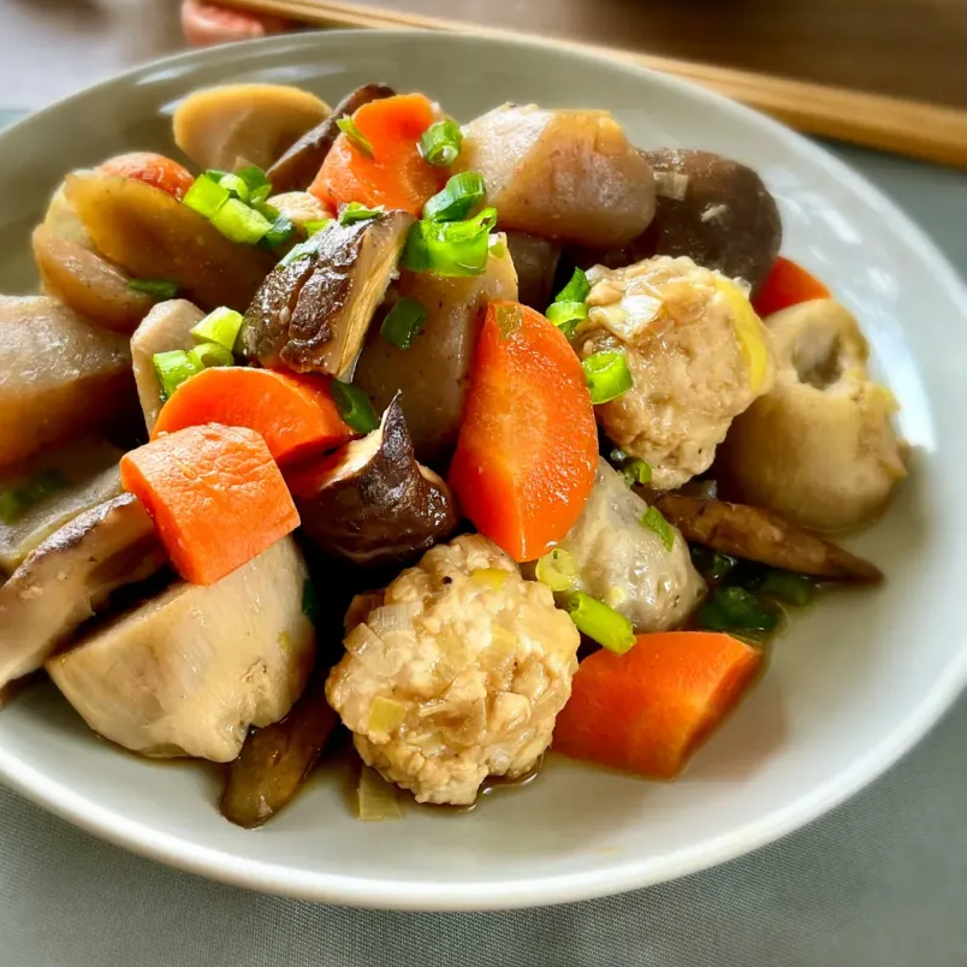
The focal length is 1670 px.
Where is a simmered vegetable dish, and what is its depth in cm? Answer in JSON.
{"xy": [402, 446], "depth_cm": 26.1}
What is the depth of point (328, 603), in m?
0.29
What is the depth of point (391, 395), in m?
0.28
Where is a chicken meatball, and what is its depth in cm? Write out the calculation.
Pixel: (455, 672)
Edges: (396, 783), (514, 562)
Apparent size = sqrt((514 - 396)^2 + (783 - 562)^2) = 251 px
Real size: about 3.9 cm
Distance from the camera = focal length * real size / apparent size = 1670 * 3.9 / 251 = 25.9 cm
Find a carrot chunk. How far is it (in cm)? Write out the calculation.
Pixel: (526, 433)
Edges: (522, 307), (526, 559)
Apparent size = sqrt((526 - 522)^2 + (559 - 307)^2) = 252 px
Real size: about 4.2 cm
Distance from the camera = focal length * real size / apparent size = 1670 * 4.2 / 252 = 27.8 cm
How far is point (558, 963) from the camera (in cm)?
25.4
